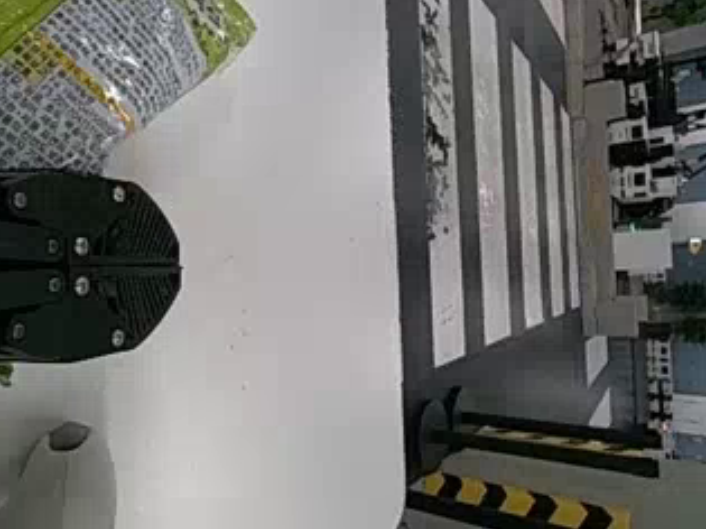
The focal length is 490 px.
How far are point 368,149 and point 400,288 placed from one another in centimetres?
167.8

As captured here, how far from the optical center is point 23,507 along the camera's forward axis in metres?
0.16

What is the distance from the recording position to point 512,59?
3.81 meters

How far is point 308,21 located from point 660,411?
1540.0 cm

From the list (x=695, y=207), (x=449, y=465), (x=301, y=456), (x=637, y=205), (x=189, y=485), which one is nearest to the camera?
(x=189, y=485)

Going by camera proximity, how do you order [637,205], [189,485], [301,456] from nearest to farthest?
[189,485], [301,456], [637,205]

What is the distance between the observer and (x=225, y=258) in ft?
1.02

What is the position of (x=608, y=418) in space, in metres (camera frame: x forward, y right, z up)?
(7.242, 3.711, -2.240)

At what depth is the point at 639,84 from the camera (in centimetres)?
772.7

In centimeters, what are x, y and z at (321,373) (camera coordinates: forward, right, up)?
(38.8, -2.6, -8.7)

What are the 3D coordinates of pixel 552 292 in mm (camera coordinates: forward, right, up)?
(4580, 1835, -259)

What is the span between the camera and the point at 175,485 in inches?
10.75

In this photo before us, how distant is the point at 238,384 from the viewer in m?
0.32

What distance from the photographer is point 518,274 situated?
11.984 ft

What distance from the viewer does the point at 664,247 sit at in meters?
7.63

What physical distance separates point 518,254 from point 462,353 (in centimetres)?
130.7

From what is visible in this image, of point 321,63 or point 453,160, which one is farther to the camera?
point 453,160

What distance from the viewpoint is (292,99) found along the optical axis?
1.235 feet

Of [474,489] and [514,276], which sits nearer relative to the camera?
[474,489]

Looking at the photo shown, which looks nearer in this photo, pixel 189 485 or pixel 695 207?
pixel 189 485

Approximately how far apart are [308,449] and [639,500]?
2.14 m

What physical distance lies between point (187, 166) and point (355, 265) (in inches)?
7.46

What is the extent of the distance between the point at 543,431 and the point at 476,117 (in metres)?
1.84
